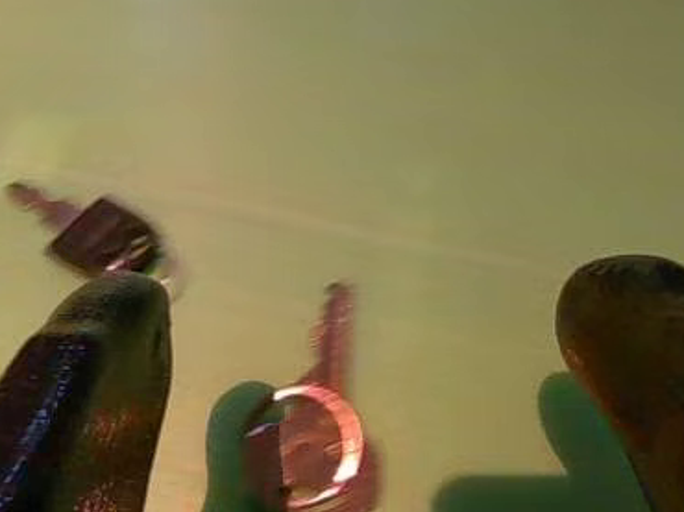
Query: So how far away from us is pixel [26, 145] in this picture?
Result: Approx. 18.6 cm.
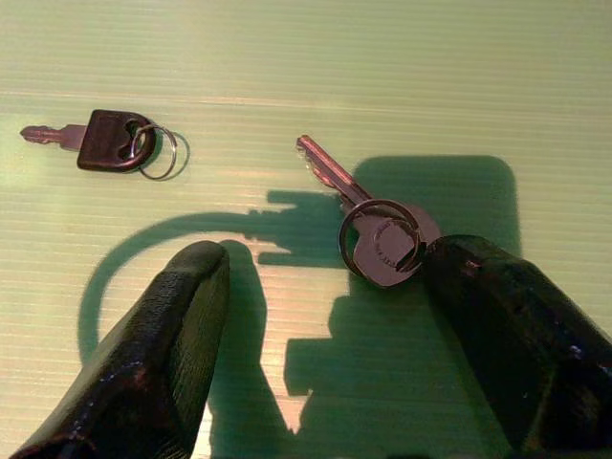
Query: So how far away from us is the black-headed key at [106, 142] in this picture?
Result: Approx. 11.9 cm.
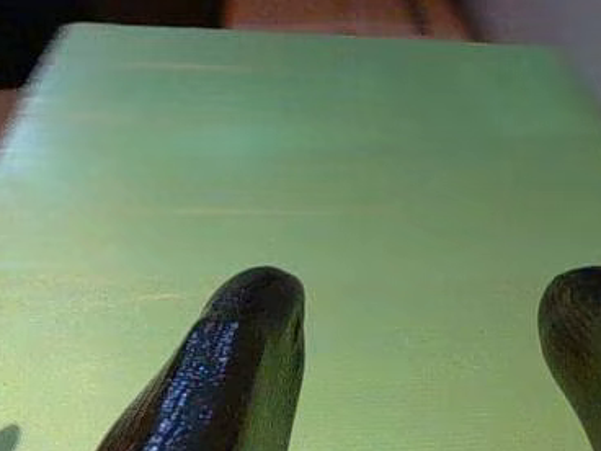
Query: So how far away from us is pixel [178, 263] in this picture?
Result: Approx. 41.1 cm.
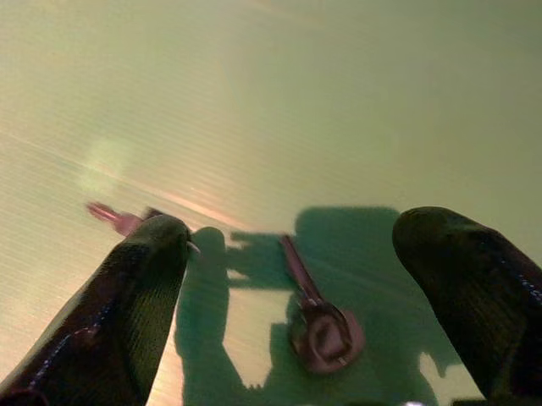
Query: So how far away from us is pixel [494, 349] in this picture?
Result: Approx. 6.8 cm.
